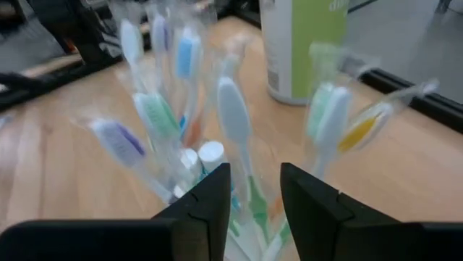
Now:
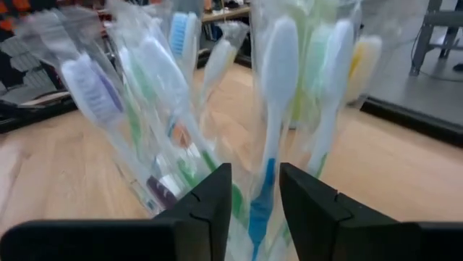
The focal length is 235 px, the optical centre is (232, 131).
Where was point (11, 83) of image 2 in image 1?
[5, 28]
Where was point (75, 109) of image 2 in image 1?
[83, 77]
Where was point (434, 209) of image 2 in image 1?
[420, 194]
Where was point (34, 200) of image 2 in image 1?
[66, 176]
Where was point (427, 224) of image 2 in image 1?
on the gripper
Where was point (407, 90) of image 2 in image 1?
[429, 32]
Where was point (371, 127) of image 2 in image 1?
[376, 105]
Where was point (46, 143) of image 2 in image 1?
[63, 116]
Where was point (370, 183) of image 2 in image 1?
[366, 166]
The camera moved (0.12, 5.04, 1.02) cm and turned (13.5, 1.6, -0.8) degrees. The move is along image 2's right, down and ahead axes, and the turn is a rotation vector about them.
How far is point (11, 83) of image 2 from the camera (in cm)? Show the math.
Same point in image 1: (5, 28)
Lens distortion: small
Without the rotation = (5, 28) rotated by (-13.5, -1.6, 0.8) degrees = (10, 84)
Shift in x = 10 - 11 = -1 px, too small to triangulate
Estimated depth: about 300.2 cm
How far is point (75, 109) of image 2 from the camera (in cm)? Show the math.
Same point in image 1: (83, 77)
Lens distortion: small
Without the rotation = (83, 77) rotated by (-13.5, -1.6, 0.8) degrees = (78, 131)
Shift in y = 131 - 109 = 22 px
Pixels from centre = 131 - 131 = 0 px
Depth = (focal length * move down - pixels from centre * move ahead) / shift = (235 * 5.04 - 0 * 1.02) / 22 = (1184.4 - 0) / 22 = 1184.4 / 22 = 53.8 cm
